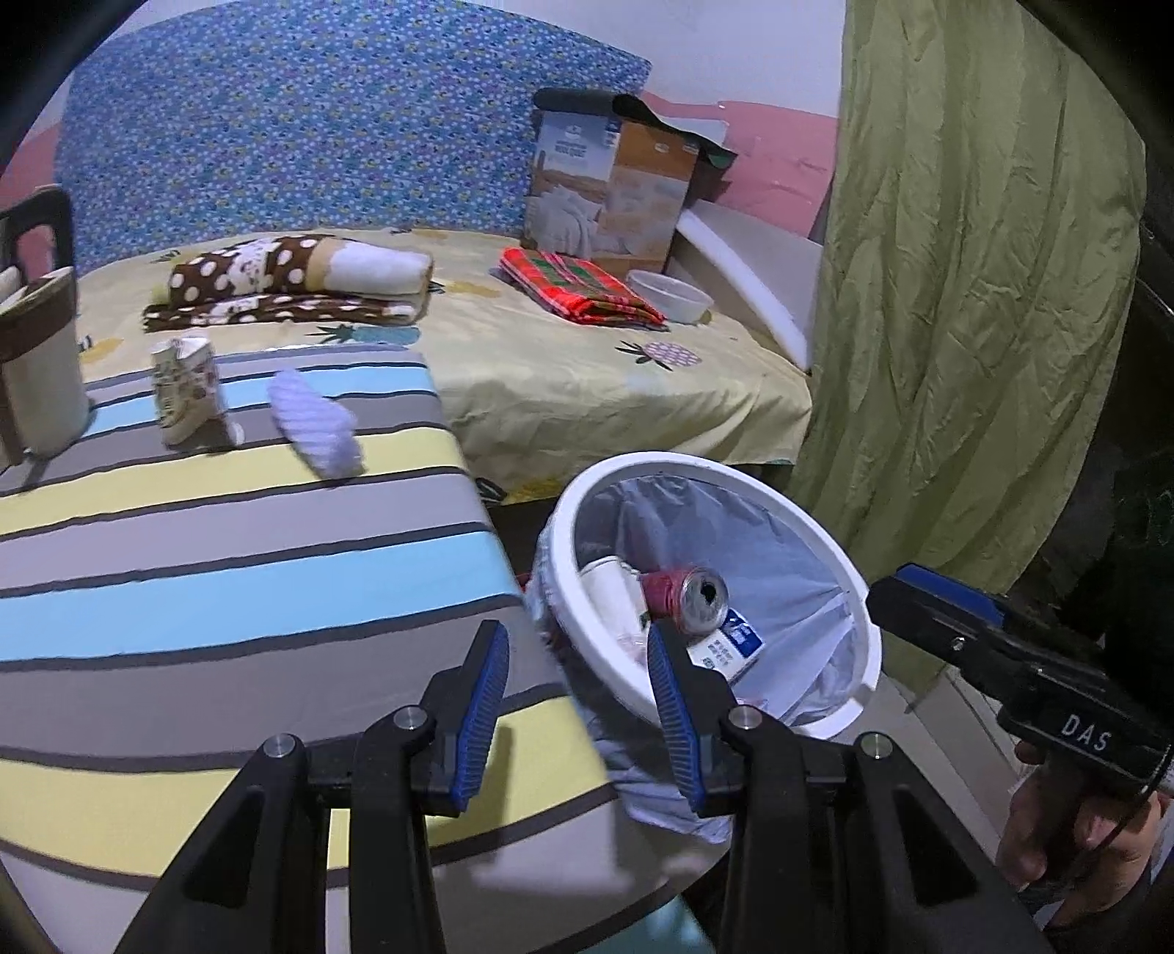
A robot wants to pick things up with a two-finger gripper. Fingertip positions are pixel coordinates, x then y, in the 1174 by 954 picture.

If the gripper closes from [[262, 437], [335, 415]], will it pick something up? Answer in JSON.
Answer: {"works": true}

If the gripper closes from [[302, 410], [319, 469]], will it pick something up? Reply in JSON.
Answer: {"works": false, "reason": "too_narrow"}

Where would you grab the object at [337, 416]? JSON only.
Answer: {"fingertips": [[270, 470], [377, 435]]}

